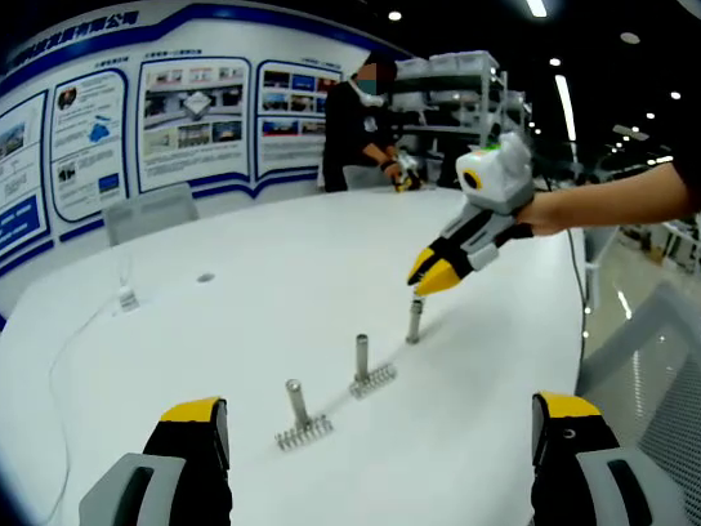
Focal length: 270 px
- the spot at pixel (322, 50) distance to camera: 2118 mm
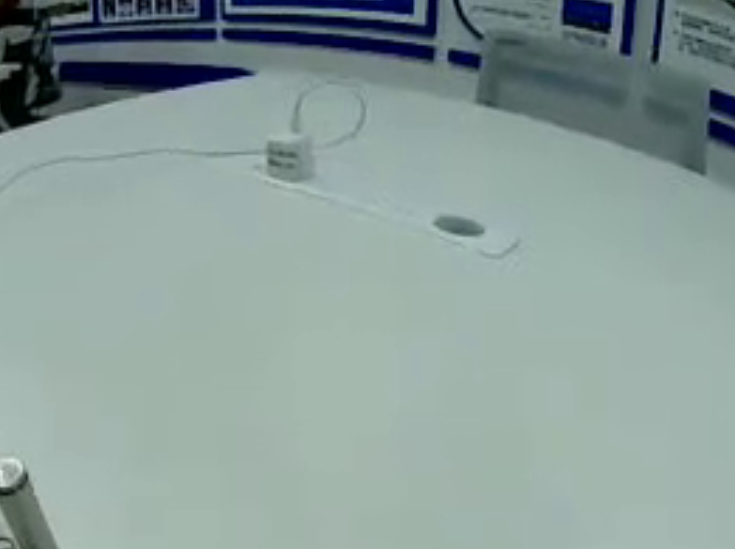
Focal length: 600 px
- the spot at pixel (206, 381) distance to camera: 269 mm
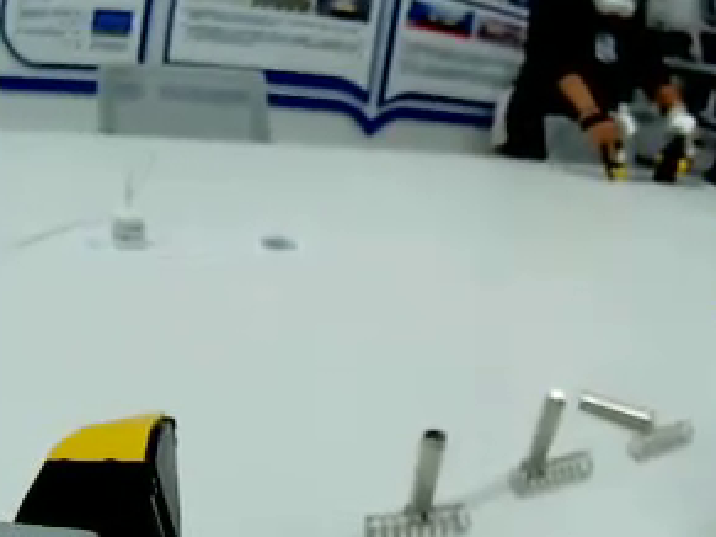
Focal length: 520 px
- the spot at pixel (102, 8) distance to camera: 1750 mm
